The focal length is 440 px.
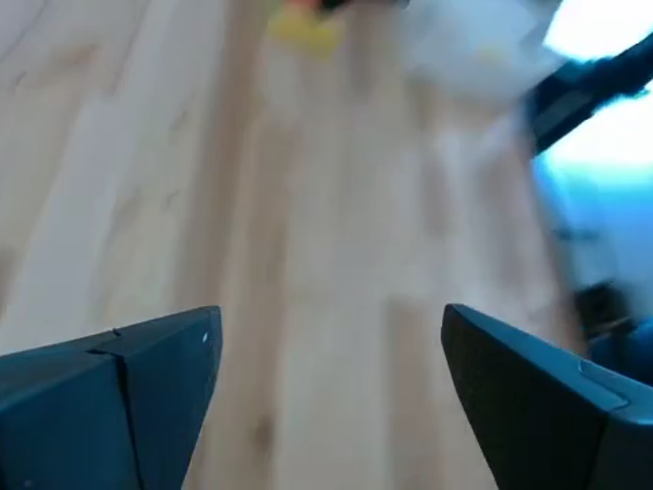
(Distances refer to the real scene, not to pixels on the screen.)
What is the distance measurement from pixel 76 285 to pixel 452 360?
249 mm

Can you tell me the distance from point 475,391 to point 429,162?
416 mm

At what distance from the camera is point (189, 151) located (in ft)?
1.151

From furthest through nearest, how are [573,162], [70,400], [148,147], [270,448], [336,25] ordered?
1. [573,162]
2. [336,25]
3. [148,147]
4. [270,448]
5. [70,400]

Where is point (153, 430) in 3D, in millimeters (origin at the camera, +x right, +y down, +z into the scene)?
(-27, 29, 66)

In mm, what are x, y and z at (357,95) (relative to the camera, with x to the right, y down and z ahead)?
(32, -160, 480)

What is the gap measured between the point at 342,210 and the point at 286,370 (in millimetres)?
155

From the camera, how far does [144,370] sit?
0.069 metres

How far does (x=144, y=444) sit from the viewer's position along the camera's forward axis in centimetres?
6.3

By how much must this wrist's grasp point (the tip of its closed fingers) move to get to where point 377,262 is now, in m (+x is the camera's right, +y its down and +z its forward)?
(0.042, -0.005, 0.280)

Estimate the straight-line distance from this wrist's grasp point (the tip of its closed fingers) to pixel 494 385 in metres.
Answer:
0.039

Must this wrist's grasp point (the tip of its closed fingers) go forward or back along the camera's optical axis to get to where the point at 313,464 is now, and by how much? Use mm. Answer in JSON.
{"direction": "forward", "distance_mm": 177}

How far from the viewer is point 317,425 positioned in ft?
0.983

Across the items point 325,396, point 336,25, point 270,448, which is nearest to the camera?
point 270,448

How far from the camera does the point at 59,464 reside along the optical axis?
44 mm

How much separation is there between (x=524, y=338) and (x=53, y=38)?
0.405 m

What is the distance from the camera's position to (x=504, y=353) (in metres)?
0.083

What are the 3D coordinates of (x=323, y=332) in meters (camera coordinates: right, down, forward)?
(-0.003, 0.066, 0.334)

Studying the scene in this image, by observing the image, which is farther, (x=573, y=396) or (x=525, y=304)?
(x=525, y=304)

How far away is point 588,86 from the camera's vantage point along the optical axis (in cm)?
73.6

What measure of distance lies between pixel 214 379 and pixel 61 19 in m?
0.386

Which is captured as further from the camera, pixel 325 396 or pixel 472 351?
pixel 325 396

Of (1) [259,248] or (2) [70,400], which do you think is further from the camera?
(1) [259,248]

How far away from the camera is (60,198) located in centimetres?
28.6

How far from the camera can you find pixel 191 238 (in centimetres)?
31.7

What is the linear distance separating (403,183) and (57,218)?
0.311 meters

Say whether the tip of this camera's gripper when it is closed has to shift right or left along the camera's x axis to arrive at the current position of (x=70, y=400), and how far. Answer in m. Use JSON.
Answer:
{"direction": "left", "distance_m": 0.032}
